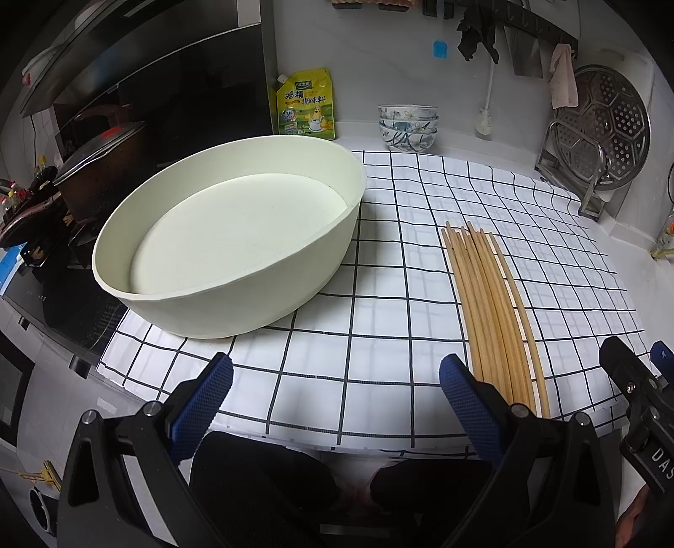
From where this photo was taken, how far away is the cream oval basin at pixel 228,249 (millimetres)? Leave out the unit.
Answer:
237
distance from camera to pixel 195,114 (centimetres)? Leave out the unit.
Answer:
42.9
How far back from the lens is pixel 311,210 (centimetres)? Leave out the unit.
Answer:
27.7
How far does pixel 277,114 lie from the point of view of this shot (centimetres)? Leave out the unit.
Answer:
47.7
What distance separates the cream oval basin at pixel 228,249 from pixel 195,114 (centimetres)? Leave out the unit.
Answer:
45.5
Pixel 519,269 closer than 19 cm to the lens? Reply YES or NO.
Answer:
NO
